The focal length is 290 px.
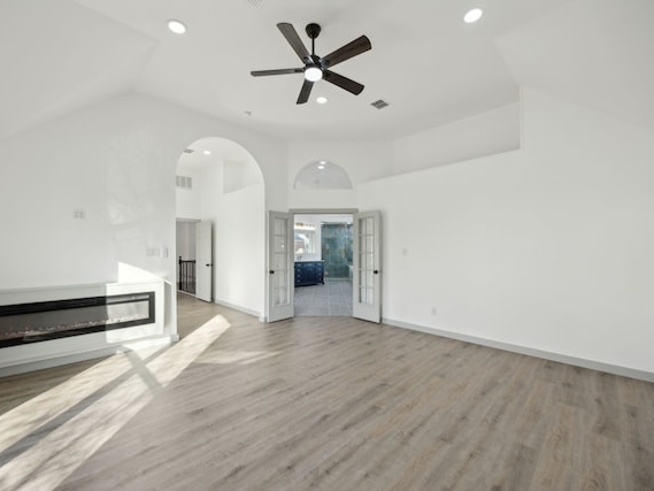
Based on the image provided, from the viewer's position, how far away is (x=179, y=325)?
512cm

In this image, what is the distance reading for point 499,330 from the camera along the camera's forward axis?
4.15m

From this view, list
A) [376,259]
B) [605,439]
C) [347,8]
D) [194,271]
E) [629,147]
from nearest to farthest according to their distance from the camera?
[605,439] → [347,8] → [629,147] → [376,259] → [194,271]

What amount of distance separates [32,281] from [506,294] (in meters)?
5.88

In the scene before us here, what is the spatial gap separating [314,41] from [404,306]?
4181 millimetres

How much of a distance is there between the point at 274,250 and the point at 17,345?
11.8ft

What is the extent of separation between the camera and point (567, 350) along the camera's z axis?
3.63 m

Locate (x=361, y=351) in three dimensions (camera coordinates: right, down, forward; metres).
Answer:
(0.46, 1.43, 3.98)

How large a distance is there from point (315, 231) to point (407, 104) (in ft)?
26.1

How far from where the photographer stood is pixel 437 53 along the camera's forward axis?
129 inches

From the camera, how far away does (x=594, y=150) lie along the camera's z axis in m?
3.46

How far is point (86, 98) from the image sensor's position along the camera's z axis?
3388 mm

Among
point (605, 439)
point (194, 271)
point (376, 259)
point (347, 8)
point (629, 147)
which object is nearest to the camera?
point (605, 439)

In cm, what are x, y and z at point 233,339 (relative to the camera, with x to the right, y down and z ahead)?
(-141, 143, 439)

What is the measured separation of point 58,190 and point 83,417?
2600 mm

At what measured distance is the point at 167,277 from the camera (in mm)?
4220

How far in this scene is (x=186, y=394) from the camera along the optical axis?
276 centimetres

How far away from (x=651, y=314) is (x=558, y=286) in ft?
2.61

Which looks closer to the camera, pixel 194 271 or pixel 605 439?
pixel 605 439

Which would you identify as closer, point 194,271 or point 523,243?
point 523,243

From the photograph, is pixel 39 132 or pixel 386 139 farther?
pixel 386 139

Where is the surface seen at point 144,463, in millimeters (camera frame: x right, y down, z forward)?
(-1185, 1413, 1867)

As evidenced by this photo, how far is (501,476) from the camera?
1834 mm
